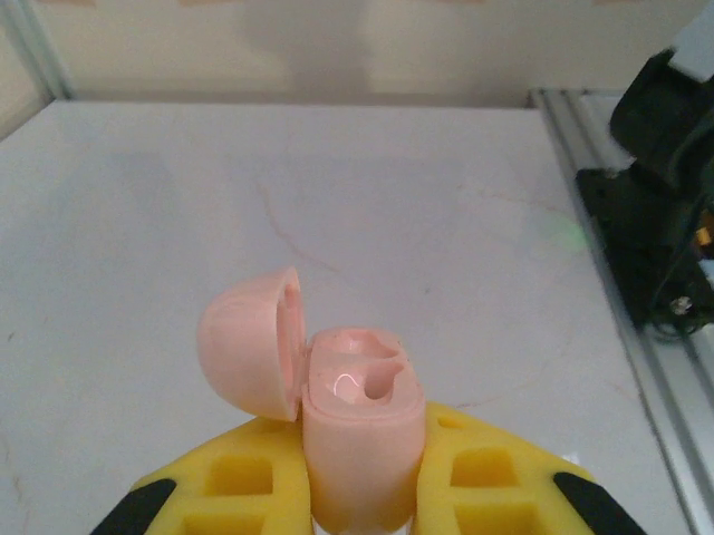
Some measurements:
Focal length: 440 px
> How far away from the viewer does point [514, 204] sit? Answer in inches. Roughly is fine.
The camera is 17 in from point [514, 204].
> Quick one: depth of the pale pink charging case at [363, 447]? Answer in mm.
Close to 63 mm.
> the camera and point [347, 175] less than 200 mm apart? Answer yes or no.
no
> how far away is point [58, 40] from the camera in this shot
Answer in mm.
It's 645 mm away.
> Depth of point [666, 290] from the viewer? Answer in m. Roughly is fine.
0.34 m, roughly.
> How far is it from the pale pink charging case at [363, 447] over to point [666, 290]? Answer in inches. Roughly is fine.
Close to 15 in.
